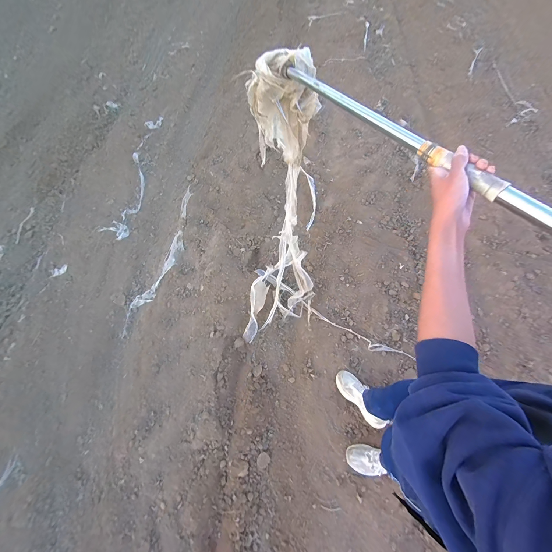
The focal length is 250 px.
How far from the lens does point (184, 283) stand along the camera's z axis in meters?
1.46

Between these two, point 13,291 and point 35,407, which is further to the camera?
point 13,291

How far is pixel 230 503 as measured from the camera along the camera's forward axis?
3.393 ft

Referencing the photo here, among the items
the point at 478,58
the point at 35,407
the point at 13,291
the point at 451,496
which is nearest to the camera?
the point at 451,496

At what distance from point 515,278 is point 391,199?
2.470 feet

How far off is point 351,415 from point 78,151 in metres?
2.72

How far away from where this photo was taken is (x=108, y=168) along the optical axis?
1.91 m

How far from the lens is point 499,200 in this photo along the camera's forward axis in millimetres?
347

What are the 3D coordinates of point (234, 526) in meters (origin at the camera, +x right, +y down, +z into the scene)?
(-0.167, 1.003, 1.003)

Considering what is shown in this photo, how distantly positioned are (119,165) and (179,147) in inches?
18.37

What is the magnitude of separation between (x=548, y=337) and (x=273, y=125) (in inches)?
58.29

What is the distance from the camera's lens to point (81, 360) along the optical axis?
4.527ft

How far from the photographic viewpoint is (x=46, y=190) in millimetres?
1927

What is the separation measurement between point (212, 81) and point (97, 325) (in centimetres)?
223.2

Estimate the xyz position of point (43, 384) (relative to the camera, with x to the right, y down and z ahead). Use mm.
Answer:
(-1218, 569, 1317)

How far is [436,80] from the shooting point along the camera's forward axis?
1.81 meters

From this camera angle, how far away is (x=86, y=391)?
4.321 feet

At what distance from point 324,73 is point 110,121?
6.181ft

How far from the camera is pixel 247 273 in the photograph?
1423 millimetres

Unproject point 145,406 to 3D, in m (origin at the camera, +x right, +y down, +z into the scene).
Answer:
(-0.643, 0.640, 1.233)

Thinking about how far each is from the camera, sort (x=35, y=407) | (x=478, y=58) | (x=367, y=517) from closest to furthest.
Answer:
1. (x=367, y=517)
2. (x=35, y=407)
3. (x=478, y=58)

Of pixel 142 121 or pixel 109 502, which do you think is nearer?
pixel 109 502
